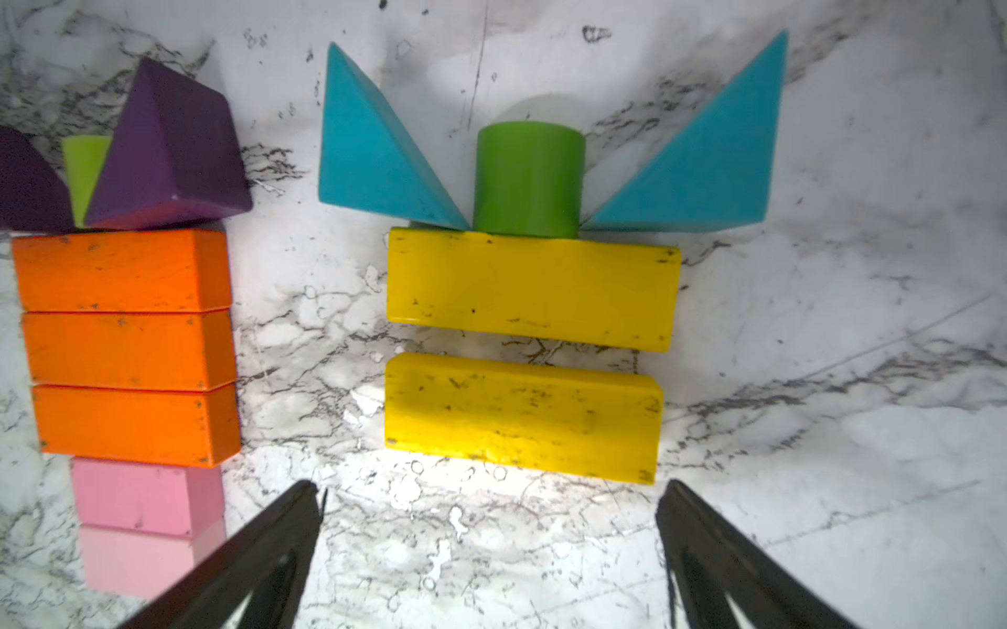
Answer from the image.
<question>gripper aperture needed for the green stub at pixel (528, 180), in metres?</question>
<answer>Looks like 0.033 metres.</answer>
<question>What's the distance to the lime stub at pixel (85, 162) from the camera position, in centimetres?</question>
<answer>Approximately 12.7 centimetres.</answer>
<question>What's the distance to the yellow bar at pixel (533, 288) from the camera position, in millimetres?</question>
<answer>Maybe 109 millimetres.</answer>
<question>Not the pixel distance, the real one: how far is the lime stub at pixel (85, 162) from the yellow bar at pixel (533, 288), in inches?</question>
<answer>Best guess: 6.5 inches.</answer>
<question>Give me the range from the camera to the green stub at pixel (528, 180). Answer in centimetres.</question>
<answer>The green stub at pixel (528, 180) sits about 10.4 centimetres away.</answer>
